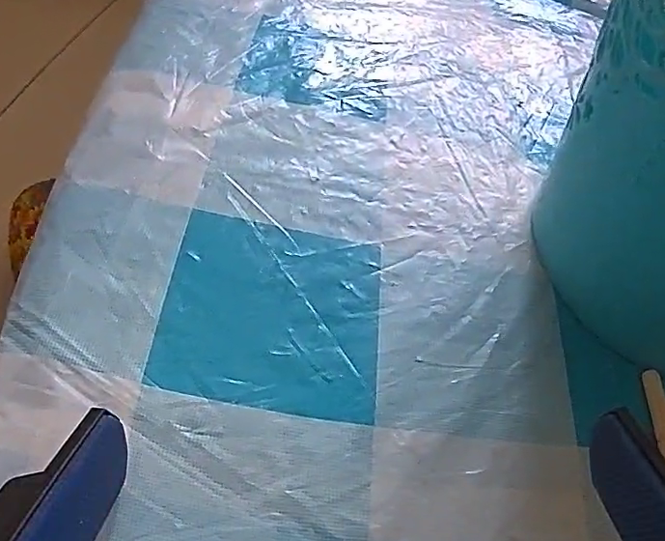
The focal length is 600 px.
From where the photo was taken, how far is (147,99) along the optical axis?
190mm

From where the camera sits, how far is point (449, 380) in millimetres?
150

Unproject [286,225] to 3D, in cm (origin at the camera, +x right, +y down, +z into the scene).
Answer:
(-1.3, -1.3, 17.0)

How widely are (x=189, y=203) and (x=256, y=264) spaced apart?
0.092 ft

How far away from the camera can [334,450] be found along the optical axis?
0.434ft

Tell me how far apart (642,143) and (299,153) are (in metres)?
0.105

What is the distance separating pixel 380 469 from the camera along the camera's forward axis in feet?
0.430

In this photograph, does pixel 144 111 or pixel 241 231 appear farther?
pixel 144 111

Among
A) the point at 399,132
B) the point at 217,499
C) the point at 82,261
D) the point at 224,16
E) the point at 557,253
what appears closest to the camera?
the point at 217,499

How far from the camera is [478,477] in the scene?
0.134 metres

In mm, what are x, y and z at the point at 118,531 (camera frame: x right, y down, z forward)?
(-45, 55, 110)

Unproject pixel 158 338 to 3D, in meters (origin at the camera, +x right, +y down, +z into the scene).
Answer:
(-0.042, 0.017, 0.140)

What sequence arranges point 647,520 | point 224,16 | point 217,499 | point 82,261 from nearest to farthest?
point 647,520 → point 217,499 → point 82,261 → point 224,16

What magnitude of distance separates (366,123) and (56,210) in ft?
0.355

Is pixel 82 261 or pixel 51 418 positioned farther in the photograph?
pixel 82 261

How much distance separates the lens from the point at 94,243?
0.152 meters

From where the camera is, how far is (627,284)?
14.9 cm

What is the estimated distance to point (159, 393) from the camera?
13.2cm

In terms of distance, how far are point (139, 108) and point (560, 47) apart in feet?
0.682

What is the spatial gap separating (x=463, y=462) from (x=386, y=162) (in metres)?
0.101

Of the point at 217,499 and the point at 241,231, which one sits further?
the point at 241,231

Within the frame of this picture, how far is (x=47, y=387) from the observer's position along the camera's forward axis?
0.412ft

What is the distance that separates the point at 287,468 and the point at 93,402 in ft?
0.153
